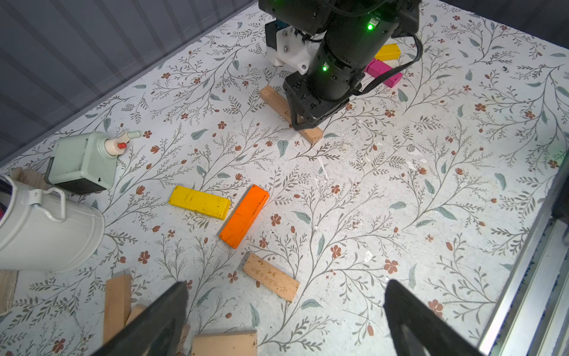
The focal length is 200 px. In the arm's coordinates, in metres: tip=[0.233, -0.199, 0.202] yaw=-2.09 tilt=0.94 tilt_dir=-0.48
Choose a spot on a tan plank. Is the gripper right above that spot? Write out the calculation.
Tan plank: at (273, 278)
Going straight down, the gripper lands at: (293, 286)
Error right in the picture ≈ -0.026 m
Error up in the picture ≈ 0.008 m
Picture right, in the arm's axes = (cos(yaw), sin(yaw)) = (cos(-2.09), sin(-2.09)) = (-0.496, -0.868)
Picture up, in the arm's axes = (-sin(yaw), cos(yaw)) = (0.868, -0.496)
Move = error right × picture right + error up × picture up = -0.026 × (-0.496, -0.868) + 0.008 × (0.868, -0.496) = (0.020, 0.019) m
Target = tip + move = (0.233, -0.199) + (0.020, 0.019) = (0.253, -0.180) m
Length of the move = √(0.020² + 0.019²) = 0.028 m
Lined up (within 0.02 m)? 0.028 ≥ 0.02, so no
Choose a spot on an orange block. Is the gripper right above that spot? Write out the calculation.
Orange block: at (247, 210)
Going straight down, the gripper lands at: (293, 286)
Error right in the picture ≈ -0.064 m
Error up in the picture ≈ 0.092 m
Picture right, in the arm's axes = (cos(yaw), sin(yaw)) = (cos(-2.09), sin(-2.09)) = (-0.496, -0.868)
Picture up, in the arm's axes = (-sin(yaw), cos(yaw)) = (0.868, -0.496)
Move = error right × picture right + error up × picture up = -0.064 × (-0.496, -0.868) + 0.092 × (0.868, -0.496) = (0.112, 0.010) m
Target = tip + move = (0.233, -0.199) + (0.112, 0.010) = (0.345, -0.189) m
Length of the move = √(0.112² + 0.010²) = 0.112 m
Lined up (within 0.02 m)? 0.112 ≥ 0.02, so no
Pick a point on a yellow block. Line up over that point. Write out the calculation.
Yellow block: at (186, 198)
Going straight down, the gripper lands at: (293, 286)
Error right in the picture ≈ -0.159 m
Error up in the picture ≈ 0.113 m
Picture right, in the arm's axes = (cos(yaw), sin(yaw)) = (cos(-2.09), sin(-2.09)) = (-0.496, -0.868)
Picture up, in the arm's axes = (-sin(yaw), cos(yaw)) = (0.868, -0.496)
Move = error right × picture right + error up × picture up = -0.159 × (-0.496, -0.868) + 0.113 × (0.868, -0.496) = (0.177, 0.082) m
Target = tip + move = (0.233, -0.199) + (0.177, 0.082) = (0.410, -0.117) m
Length of the move = √(0.177² + 0.082²) = 0.195 m
Lined up already (within 0.02 m)? 0.195 ≥ 0.02, so no
